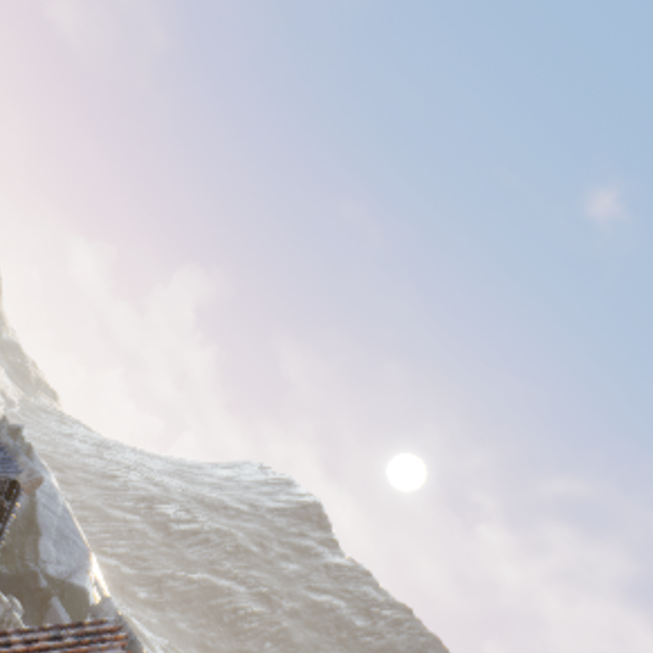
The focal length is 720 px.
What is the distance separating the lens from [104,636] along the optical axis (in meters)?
9.54

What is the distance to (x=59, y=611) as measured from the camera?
26280 millimetres

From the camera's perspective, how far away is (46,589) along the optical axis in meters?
26.8

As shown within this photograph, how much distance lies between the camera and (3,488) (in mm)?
12251

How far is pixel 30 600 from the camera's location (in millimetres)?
26492

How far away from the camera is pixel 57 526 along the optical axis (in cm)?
3011

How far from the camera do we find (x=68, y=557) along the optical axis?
29349 mm
